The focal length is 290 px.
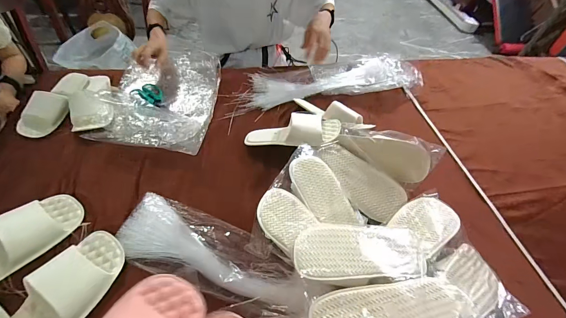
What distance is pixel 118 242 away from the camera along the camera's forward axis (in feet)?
1.81

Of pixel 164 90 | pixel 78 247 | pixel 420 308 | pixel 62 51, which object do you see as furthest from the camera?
pixel 62 51

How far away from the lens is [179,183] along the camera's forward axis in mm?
686

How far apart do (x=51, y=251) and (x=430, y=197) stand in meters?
0.76

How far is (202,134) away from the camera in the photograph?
73.5 centimetres

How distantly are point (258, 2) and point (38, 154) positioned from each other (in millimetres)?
791

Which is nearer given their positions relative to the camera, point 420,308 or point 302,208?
point 420,308

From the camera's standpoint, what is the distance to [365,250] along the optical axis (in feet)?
1.76

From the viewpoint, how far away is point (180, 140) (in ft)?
2.35

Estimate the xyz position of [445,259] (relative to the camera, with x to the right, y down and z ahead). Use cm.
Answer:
(29.7, 18.4, 57.5)

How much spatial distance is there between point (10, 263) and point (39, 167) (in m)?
0.24

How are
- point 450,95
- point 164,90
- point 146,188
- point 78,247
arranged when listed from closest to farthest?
point 78,247 < point 146,188 < point 164,90 < point 450,95

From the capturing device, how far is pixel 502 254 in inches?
25.73

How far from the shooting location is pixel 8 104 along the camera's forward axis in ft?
2.75

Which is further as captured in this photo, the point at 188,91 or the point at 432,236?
the point at 188,91

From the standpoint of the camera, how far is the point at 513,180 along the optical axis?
2.593 ft

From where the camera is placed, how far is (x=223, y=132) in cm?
77.6

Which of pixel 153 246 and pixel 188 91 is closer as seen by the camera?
pixel 153 246

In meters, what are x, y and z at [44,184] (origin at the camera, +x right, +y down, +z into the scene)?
(-0.534, 0.056, 0.623)

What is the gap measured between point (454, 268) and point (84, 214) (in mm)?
728

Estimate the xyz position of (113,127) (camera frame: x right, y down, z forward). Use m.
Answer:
(-0.431, -0.079, 0.714)

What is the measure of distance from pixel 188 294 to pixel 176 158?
0.40m

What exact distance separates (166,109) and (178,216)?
0.33m
